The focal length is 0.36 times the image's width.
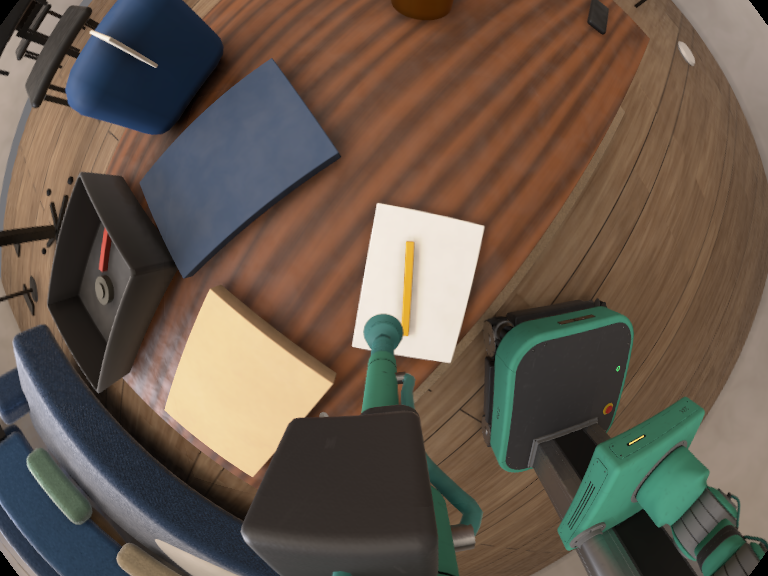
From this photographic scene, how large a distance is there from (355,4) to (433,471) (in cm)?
61.8

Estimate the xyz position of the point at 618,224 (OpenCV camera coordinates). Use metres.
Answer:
(0.933, -0.253, 0.821)

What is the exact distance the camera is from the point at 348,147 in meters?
0.38

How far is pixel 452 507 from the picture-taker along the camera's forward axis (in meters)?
1.12

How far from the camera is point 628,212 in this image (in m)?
0.81

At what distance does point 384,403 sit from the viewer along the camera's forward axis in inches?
4.64

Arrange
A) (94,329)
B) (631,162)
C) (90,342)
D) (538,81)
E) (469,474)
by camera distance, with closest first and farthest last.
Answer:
(538,81)
(90,342)
(94,329)
(631,162)
(469,474)

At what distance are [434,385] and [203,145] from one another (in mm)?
968

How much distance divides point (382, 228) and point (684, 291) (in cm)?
166.8

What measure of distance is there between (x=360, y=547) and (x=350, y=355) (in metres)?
0.42

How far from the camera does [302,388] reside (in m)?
0.42

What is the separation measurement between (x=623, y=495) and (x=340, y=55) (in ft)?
3.08

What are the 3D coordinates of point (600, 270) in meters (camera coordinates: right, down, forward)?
(0.840, -0.068, 0.861)

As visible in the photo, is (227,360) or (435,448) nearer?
(227,360)

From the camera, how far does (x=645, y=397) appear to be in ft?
3.26

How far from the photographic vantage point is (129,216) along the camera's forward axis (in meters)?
0.34

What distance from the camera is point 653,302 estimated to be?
34.75 inches

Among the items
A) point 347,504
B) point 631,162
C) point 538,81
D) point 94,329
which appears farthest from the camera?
point 631,162

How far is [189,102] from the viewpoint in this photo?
33.6cm

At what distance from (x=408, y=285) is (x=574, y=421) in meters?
0.80

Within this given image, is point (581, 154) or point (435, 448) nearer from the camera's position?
point (581, 154)

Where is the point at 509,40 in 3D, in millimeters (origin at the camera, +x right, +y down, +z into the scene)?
(223, -440, 323)

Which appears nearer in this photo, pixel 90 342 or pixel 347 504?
pixel 347 504
